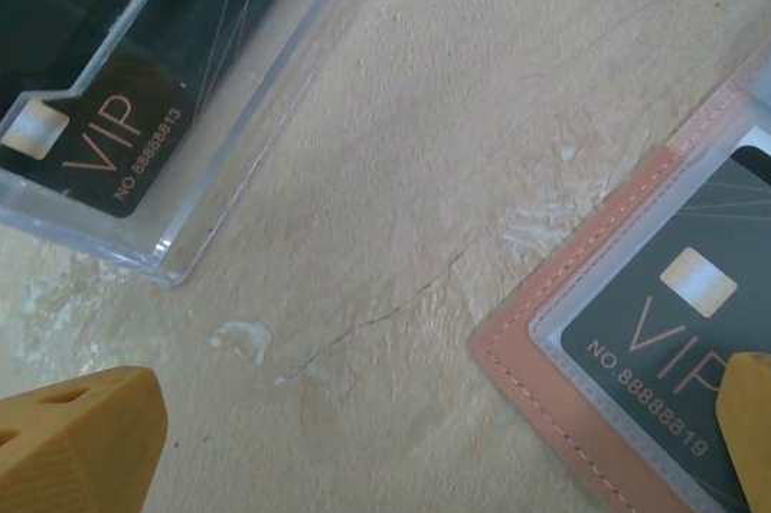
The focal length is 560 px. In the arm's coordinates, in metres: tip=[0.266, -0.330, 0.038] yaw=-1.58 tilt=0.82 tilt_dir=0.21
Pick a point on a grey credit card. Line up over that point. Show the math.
Grey credit card: at (761, 265)
Where the gripper would land: (458, 383)
Offset right in the image ≈ 0.057 m
Offset up in the image ≈ 0.021 m
Image right, in the arm's axes = (cos(yaw), sin(yaw)) = (cos(-1.58), sin(-1.58)) = (-0.009, -1.000)
Image up, in the arm's axes = (-sin(yaw), cos(yaw)) = (1.000, -0.009)
Move = offset right × image right + offset up × image up = 0.057 × (-0.009, -1.000) + 0.021 × (1.000, -0.009) = (0.020, -0.057) m
Goal = tip + move = (0.266, -0.330) + (0.020, -0.057) = (0.286, -0.387) m
Length of the move = √(0.020² + (-0.057)²) = 0.060 m
Lined up before moving (within 0.02 m)? 0.060 ≥ 0.02, so no
